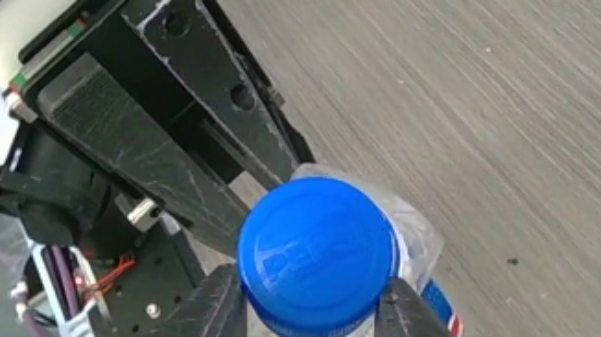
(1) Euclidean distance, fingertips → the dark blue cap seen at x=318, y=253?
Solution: 0.020 metres.
